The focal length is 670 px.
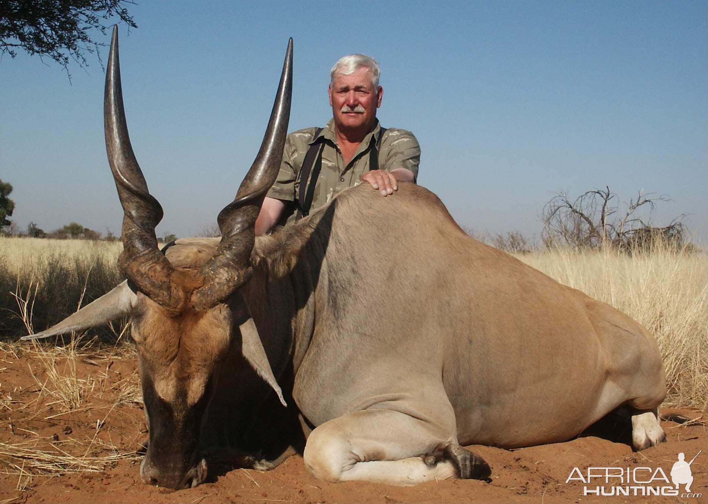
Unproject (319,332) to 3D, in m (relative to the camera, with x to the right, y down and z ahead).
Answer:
(-0.21, 0.49, 4.04)

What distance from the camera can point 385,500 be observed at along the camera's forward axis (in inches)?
128

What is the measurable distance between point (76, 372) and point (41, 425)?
1.27 m

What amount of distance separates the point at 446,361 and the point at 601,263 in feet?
21.5

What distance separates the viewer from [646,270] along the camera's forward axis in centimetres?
814

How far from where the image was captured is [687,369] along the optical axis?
6.44 meters

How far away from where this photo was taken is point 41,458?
12.6 ft

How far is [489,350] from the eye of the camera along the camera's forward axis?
14.4 feet

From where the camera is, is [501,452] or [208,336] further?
[501,452]

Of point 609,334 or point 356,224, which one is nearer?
point 356,224

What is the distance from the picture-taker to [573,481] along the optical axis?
4.00m

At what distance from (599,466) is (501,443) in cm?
64

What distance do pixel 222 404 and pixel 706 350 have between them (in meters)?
5.18

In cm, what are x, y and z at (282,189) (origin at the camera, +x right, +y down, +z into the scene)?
(-64, -57, 604)

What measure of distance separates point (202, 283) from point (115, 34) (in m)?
1.50

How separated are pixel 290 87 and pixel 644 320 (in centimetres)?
513

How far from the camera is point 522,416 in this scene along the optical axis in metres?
4.57

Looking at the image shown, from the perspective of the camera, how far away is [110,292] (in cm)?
344

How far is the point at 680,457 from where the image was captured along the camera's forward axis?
4332mm

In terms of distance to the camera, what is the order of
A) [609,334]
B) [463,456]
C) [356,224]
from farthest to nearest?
1. [609,334]
2. [356,224]
3. [463,456]

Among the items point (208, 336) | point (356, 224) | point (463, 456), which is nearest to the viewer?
point (208, 336)

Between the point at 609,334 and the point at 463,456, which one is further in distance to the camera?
the point at 609,334

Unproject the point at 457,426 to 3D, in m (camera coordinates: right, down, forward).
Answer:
(0.67, 1.13, 4.30)
